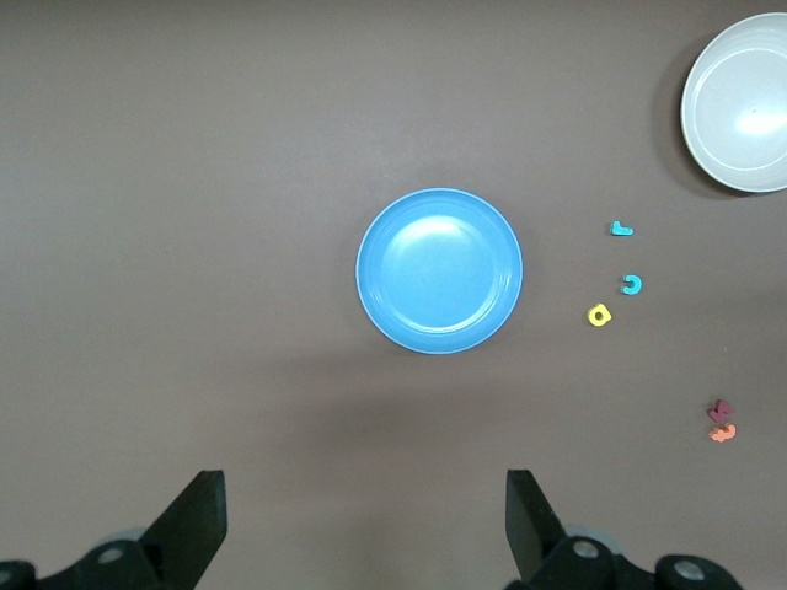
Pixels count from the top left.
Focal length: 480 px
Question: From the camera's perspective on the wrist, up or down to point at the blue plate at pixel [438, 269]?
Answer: Shift up.

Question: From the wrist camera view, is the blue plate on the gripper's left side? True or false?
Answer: False

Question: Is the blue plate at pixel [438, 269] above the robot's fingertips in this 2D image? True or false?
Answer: True.

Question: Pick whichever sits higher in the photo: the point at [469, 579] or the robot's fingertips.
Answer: In the photo, the robot's fingertips appear higher than the point at [469, 579].

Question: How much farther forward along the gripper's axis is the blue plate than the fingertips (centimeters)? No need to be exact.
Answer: It's 43cm.

